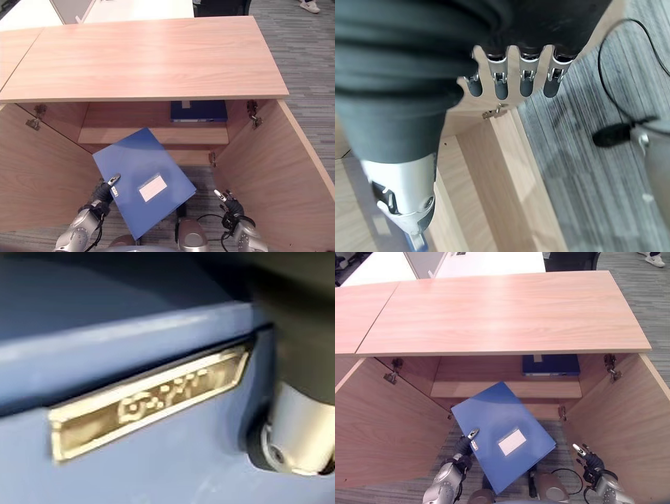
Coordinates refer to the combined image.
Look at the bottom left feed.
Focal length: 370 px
> Estimate how far from the lens the spot at pixel (x=120, y=256) is.
A) 0.081 m
B) 0.044 m
A
> the depth at the spot at pixel (x=13, y=295)?
A) 0.030 m
B) 0.044 m
C) 0.091 m
D) 0.063 m
D
> depth from camera for the spot at pixel (x=311, y=346)
A) 0.076 m
B) 0.113 m
C) 0.167 m
A
> how far away is the spot at pixel (x=231, y=429) from the spot at pixel (x=13, y=295)
A) 0.041 m
B) 0.061 m
C) 0.028 m
B
> Okay, the spot at pixel (x=326, y=337) versus the spot at pixel (x=208, y=485): which one's closer to the camera?
A) the spot at pixel (x=208, y=485)
B) the spot at pixel (x=326, y=337)
B
> Figure out the depth difference between the spot at pixel (x=231, y=429) and the closer spot at pixel (x=53, y=262)
A) 0.034 m
B) 0.022 m
B
> Distance from the spot at pixel (x=120, y=256) to the spot at pixel (x=311, y=346)?
A) 0.044 m
B) 0.062 m
C) 0.022 m
D) 0.031 m
A
